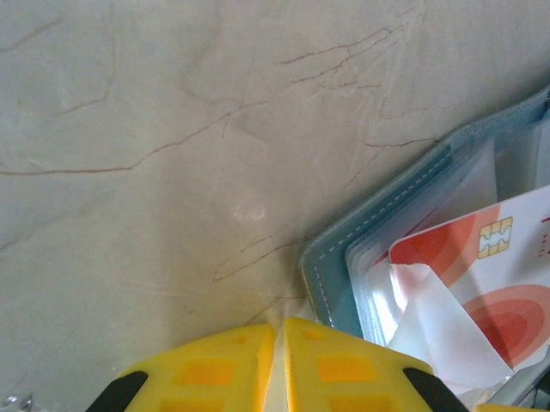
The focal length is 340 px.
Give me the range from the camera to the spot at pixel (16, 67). approximately 4.8 cm
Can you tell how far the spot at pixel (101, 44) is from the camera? approximately 5.2 cm
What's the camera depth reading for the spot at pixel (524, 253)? approximately 9.4 cm
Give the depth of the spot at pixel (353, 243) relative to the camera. approximately 9.2 cm
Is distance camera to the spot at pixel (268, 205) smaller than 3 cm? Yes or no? no
